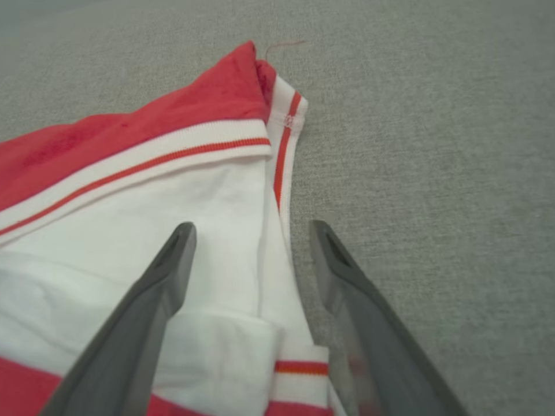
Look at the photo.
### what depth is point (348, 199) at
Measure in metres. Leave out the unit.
0.123

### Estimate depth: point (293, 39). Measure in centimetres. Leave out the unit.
18.2

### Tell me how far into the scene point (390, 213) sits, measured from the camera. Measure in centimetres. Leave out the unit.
12.0

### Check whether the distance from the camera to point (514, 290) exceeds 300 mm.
no

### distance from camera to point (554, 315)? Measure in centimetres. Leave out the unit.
10.2

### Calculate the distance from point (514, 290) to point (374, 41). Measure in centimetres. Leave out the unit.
14.6

